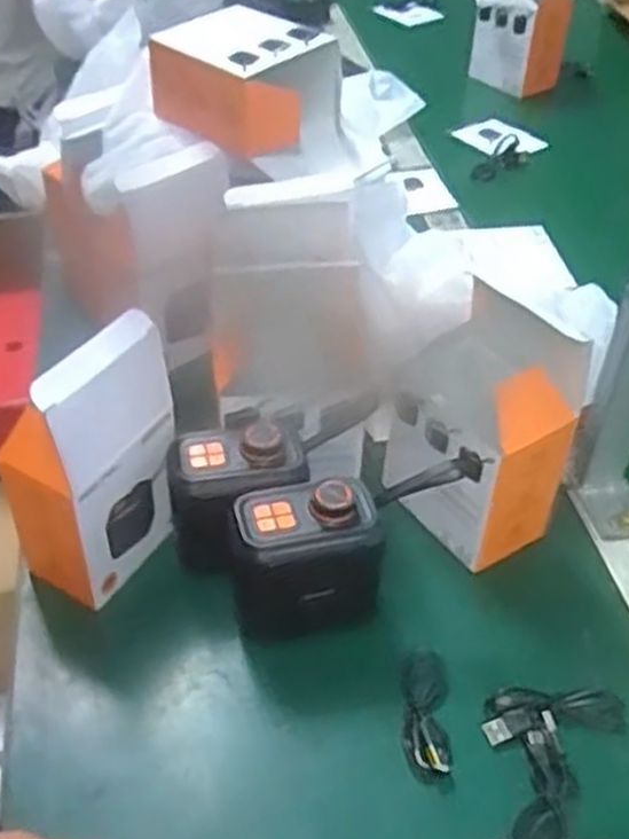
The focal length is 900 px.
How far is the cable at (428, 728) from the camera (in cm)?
52.1
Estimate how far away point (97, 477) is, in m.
0.535
